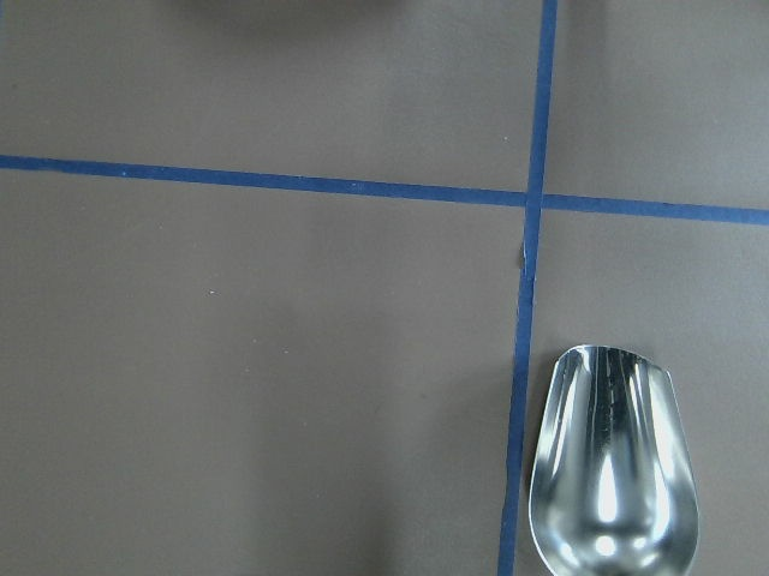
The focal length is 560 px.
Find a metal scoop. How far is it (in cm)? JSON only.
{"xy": [613, 498], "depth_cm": 33.6}
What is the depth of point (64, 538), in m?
0.379
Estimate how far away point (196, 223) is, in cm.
38.8
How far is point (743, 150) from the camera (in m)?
0.366
